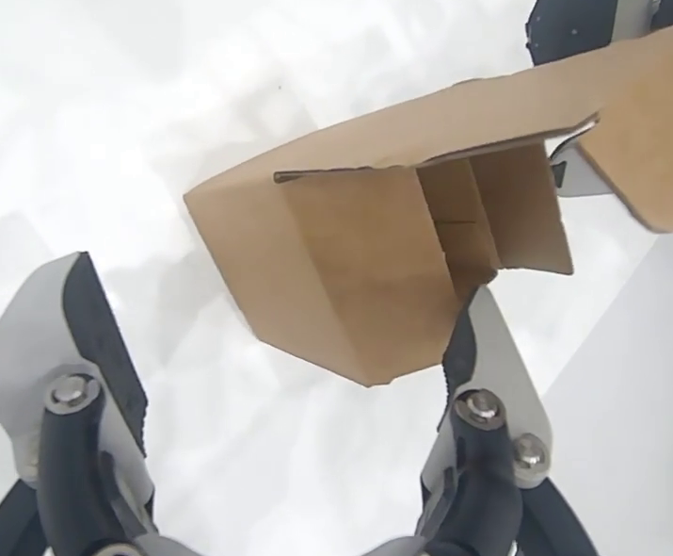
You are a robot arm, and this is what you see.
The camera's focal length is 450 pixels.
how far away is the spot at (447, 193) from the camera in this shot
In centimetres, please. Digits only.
18.3
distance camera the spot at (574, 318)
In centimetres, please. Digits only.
41.3
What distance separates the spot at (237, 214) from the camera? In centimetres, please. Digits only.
15.6
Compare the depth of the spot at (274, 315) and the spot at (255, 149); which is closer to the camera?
spot at (274, 315)
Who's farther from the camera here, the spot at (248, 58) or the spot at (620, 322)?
spot at (620, 322)
